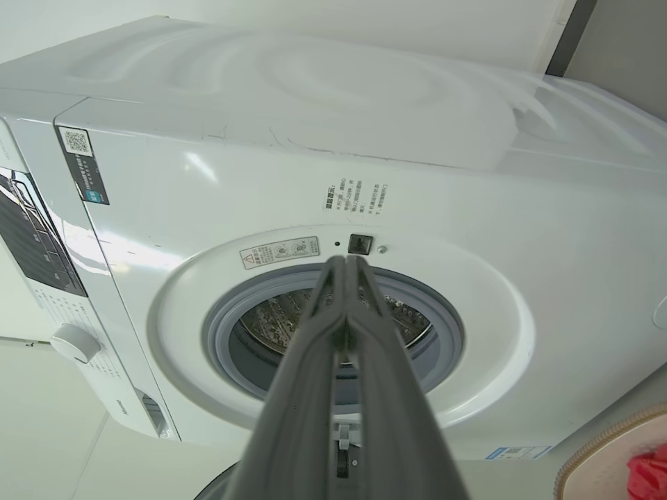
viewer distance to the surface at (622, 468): 42.7 cm.
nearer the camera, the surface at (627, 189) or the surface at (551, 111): The surface at (627, 189).
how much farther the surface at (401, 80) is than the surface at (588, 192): 19.4 cm.
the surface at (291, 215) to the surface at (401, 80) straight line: 30.1 cm.
